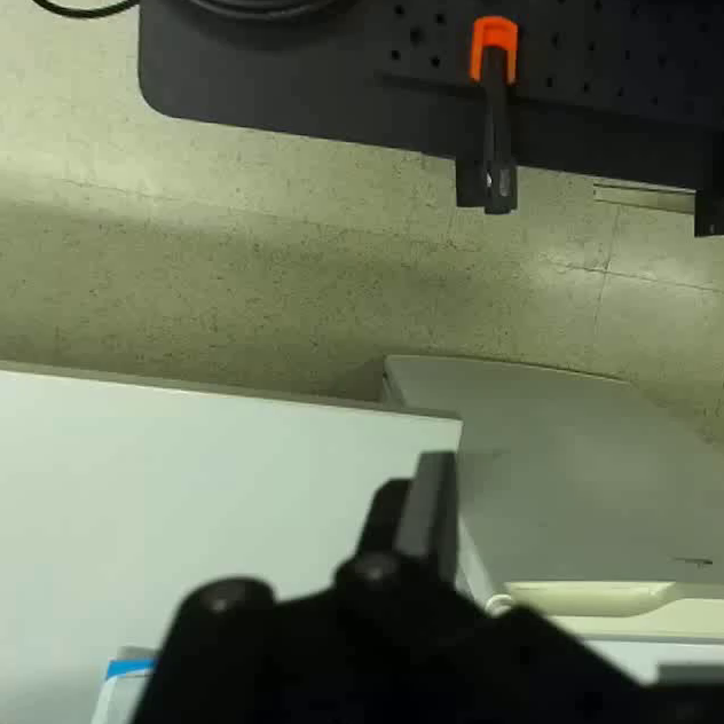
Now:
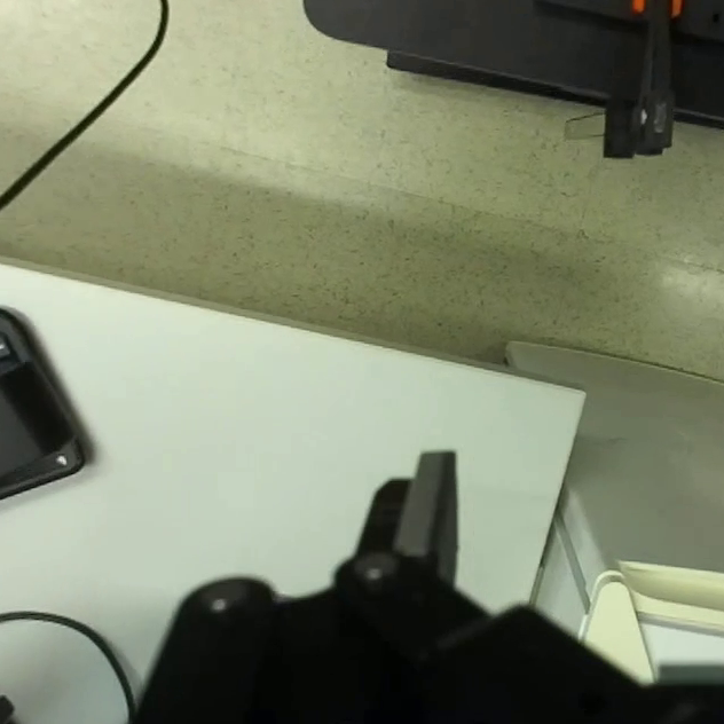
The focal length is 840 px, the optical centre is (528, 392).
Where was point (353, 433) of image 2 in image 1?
[235, 484]
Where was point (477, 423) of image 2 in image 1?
[359, 460]
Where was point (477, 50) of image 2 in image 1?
[322, 123]
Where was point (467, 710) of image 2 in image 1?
on the gripper
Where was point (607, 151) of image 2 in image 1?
[459, 199]
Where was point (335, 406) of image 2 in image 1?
[213, 459]
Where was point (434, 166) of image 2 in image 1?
[293, 186]
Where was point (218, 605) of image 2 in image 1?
on the gripper
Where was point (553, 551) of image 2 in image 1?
hidden
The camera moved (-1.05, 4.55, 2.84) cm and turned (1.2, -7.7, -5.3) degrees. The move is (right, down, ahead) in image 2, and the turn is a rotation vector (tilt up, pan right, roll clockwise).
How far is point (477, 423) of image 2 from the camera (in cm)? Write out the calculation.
Same point in image 1: (359, 460)
Lens distortion: small
Corrected for the turn = (359, 460) rotated by (-1.2, 7.7, 5.3) degrees = (467, 466)
Parallax in y = 466 - 423 = 43 px
Pixels from centre = 466 - 392 = 74 px
Depth = (focal length * move down - pixels from centre * move ahead) / parallax = (840 * 4.55 - 74 * 2.84) / 43 = (3822 - 210.16) / 43 = 3611.84 / 43 = 84.0 cm
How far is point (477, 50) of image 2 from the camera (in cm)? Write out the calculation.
Same point in image 1: (322, 123)
Lens distortion: small
Corrected for the turn = (322, 123) rotated by (-1.2, 7.7, 5.3) degrees = (463, 136)
Parallax in y = 136 - 50 = 86 px
Pixels from centre = 136 - 392 = -256 px
Depth = (focal length * move down - pixels from centre * move ahead) / parallax = (840 * 4.55 - (-256) * 2.84) / 86 = (3822 - (-727.04)) / 86 = 4549.04 / 86 = 52.9 cm
